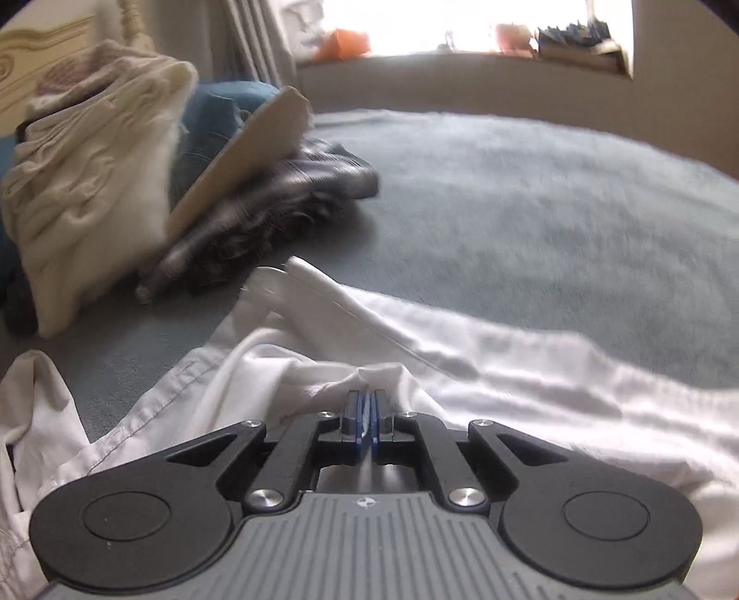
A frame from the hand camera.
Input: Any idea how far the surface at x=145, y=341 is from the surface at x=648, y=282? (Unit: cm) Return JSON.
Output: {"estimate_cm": 38.2}
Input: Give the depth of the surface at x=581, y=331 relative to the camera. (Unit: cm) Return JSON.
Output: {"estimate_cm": 17.3}
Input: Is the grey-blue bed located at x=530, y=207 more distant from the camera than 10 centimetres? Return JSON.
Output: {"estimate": true}
